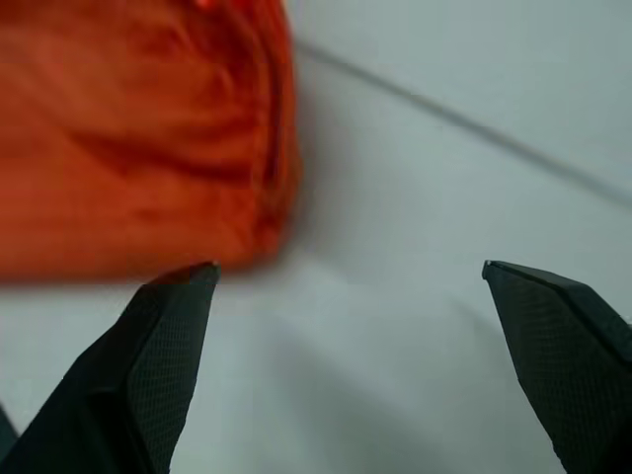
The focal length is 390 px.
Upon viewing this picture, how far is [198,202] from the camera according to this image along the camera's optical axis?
17.3cm

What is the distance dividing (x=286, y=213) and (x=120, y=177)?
8.1cm

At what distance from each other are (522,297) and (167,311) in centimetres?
7.4

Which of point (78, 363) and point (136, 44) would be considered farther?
point (136, 44)

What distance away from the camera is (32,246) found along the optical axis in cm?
16.9

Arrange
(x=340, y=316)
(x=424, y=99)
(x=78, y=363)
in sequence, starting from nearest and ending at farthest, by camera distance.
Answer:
(x=78, y=363), (x=340, y=316), (x=424, y=99)

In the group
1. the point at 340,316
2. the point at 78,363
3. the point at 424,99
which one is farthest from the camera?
the point at 424,99

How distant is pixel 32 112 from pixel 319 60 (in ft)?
0.515

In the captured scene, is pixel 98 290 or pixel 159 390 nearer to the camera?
pixel 159 390

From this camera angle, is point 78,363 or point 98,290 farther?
point 98,290

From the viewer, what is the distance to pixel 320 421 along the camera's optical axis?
0.132m

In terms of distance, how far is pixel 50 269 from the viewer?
0.547 ft

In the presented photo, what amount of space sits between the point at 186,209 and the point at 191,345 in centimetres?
10.2

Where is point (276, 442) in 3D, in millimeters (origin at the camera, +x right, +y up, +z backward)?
(-11, -66, -124)

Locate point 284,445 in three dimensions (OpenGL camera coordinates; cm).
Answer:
(-0.9, -6.7, -12.4)

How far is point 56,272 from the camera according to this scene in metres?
0.167

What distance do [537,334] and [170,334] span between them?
0.073 m

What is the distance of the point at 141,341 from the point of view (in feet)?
0.207

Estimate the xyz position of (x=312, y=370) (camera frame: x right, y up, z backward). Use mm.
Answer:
(0, -49, -143)

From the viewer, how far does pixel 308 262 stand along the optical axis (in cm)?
16.7

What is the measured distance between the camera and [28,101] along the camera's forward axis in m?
0.204

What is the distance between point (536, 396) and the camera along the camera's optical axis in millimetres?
79
